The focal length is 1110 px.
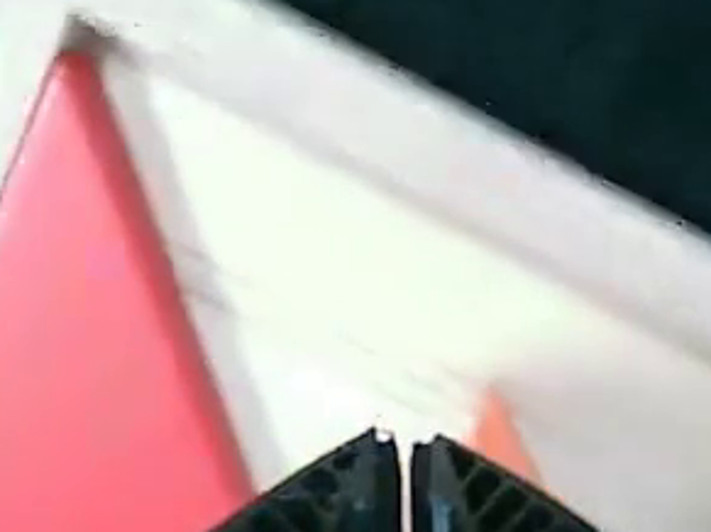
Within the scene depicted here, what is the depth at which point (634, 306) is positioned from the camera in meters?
0.132

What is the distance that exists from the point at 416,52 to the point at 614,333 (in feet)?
0.136

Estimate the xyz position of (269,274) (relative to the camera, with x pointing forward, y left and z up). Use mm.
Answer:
(137, 10, -1)

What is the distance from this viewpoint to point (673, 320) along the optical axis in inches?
5.17

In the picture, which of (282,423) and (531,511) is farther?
(282,423)

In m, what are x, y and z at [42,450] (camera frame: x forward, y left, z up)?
(0.139, 0.038, -0.023)

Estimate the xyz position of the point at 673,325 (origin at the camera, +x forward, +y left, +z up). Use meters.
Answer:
(0.132, -0.039, -0.007)

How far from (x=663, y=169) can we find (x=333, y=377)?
0.048m

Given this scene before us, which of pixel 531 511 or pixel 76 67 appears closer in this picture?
pixel 531 511

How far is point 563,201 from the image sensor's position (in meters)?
0.128

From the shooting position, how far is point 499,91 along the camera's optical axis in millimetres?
131

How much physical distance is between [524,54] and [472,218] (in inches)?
0.79

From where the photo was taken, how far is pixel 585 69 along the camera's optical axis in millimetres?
130

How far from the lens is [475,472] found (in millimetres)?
118

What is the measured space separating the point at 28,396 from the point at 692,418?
0.267 ft

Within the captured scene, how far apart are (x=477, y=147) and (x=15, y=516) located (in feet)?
0.238

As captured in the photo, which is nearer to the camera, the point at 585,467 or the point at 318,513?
the point at 318,513

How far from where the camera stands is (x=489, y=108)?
0.431ft

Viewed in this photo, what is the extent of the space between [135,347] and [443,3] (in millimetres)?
54

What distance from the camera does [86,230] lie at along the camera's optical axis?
13.2 centimetres

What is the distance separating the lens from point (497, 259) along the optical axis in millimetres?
133
